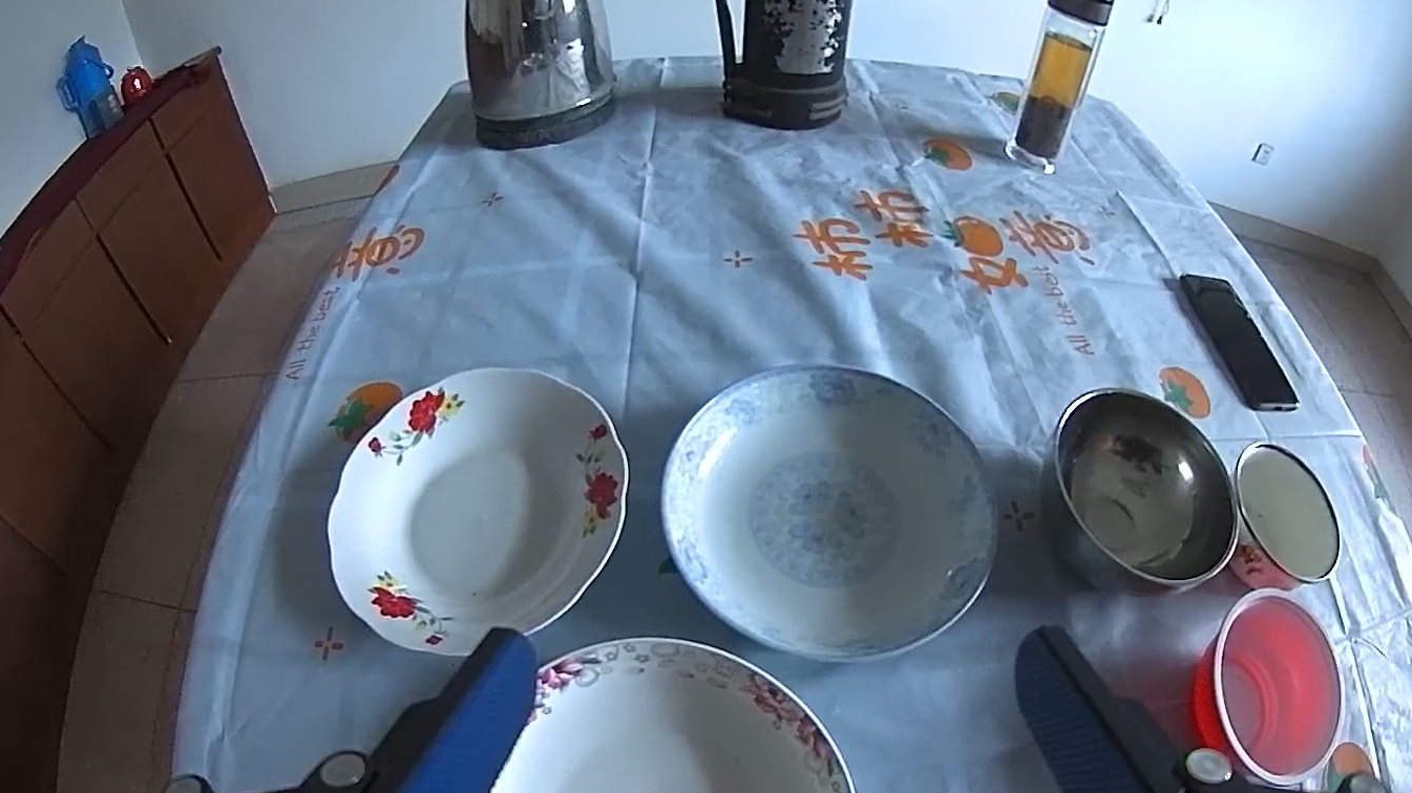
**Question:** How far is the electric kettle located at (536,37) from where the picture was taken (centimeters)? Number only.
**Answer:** 49.0

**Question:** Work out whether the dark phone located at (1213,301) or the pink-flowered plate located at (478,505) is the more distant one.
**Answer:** dark phone

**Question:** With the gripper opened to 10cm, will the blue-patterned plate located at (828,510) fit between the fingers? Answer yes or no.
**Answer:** no

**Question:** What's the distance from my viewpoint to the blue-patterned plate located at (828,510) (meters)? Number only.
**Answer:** 0.351

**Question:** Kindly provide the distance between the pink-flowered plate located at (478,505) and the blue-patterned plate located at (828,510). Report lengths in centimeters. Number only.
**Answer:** 19.9

